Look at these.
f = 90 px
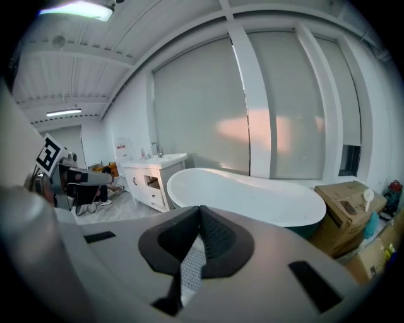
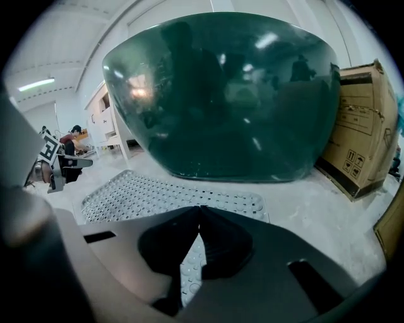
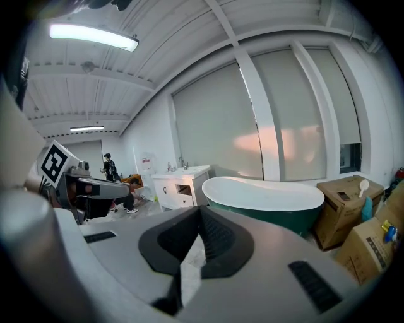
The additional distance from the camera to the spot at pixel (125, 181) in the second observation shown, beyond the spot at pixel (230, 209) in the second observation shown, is 0.17 meters.
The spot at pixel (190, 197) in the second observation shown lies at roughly 0.32 meters from the camera.
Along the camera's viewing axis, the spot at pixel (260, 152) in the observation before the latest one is 0.27 meters out.
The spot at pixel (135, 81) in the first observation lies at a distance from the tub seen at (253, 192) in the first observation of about 2.94 meters.
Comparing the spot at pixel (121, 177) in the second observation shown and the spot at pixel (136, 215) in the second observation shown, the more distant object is the spot at pixel (121, 177) in the second observation shown.
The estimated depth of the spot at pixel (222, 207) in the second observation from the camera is 0.26 meters.
